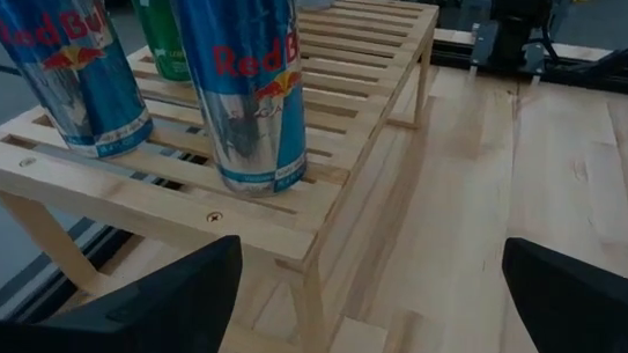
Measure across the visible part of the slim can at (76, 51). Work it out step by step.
Actual size ≈ 5.2 cm
Opposite edges: (29, 83), (113, 28)
Apparent size = √((113 − 29)² + (83 − 28)²) = 100 px
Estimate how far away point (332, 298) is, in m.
0.353
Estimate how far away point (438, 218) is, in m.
0.426
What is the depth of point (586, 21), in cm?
320.9
